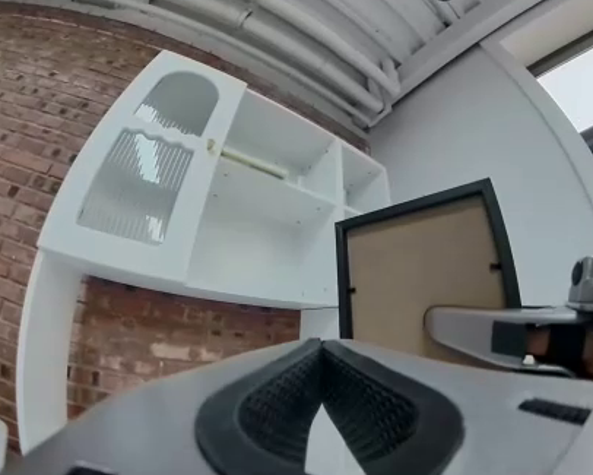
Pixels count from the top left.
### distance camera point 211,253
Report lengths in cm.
Approximately 69.3 centimeters.

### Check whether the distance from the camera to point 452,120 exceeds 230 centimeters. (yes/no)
no

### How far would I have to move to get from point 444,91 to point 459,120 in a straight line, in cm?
Straight line: 30.3 centimeters.

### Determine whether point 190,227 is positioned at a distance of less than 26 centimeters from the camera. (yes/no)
no

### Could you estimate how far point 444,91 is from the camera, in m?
It's 1.083 meters away.

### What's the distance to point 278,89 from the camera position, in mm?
The camera is 1242 millimeters from point 278,89.

